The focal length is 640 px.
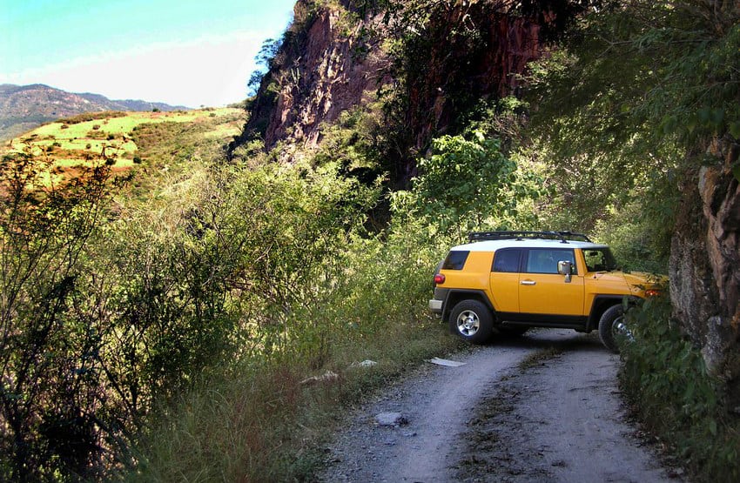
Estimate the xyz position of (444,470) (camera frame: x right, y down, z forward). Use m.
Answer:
(0.60, 1.83, 5.13)

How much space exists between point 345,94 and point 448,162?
4243 cm

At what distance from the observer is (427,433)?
242 inches

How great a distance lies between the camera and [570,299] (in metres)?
10.4

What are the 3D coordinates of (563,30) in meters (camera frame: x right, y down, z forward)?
(2.70, -2.94, 8.95)

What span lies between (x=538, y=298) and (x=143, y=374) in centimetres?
632

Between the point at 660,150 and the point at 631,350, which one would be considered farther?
the point at 660,150

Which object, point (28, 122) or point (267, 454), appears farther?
point (28, 122)

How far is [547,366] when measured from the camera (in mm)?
9367

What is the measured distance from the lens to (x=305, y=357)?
29.9 ft

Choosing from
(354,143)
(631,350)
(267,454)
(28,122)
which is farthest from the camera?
(354,143)

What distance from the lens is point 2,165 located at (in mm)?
6531

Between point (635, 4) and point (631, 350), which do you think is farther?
point (635, 4)

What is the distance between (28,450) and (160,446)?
1.44 metres

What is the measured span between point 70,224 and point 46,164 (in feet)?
2.55

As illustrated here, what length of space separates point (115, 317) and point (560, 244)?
703cm

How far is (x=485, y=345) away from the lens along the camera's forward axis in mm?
11273

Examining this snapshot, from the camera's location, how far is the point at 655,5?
8.20 meters

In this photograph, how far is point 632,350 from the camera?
680 centimetres

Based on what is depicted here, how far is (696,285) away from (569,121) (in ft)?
18.9

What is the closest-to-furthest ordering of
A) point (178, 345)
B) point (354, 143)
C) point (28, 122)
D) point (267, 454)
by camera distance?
1. point (267, 454)
2. point (178, 345)
3. point (28, 122)
4. point (354, 143)

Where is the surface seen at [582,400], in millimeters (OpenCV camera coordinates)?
(2393, 1791, 7207)

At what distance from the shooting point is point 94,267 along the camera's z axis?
26.1 ft
